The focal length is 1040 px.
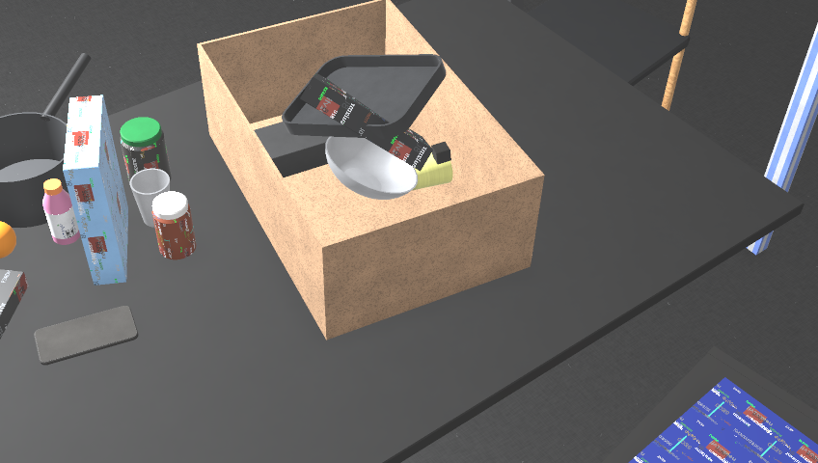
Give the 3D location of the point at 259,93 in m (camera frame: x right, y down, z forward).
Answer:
(-0.302, -0.280, 2.111)

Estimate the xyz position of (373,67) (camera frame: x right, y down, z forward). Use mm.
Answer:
(-66, -308, 1957)

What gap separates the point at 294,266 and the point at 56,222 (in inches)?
17.30

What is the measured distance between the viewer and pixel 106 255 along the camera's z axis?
177.8 centimetres

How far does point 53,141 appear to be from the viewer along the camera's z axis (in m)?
2.018

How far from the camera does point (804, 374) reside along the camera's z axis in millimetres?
2820

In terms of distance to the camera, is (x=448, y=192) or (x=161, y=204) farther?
(x=448, y=192)

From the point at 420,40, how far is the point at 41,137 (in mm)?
755

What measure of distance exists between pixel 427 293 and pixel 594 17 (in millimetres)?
1700

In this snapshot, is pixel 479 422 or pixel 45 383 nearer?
pixel 45 383

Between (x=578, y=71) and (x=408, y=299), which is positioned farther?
(x=578, y=71)

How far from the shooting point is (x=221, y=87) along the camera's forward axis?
189.6cm

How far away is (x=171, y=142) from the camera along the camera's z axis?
210.7 centimetres

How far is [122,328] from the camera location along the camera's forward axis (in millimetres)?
1745

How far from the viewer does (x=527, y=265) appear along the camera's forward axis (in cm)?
187.7

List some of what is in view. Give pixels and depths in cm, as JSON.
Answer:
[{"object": "cube", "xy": [441, 152], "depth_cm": 194.8}, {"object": "phone", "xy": [85, 335], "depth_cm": 173.3}]

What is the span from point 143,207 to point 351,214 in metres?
0.381

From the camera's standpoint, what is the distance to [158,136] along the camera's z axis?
192.9 cm
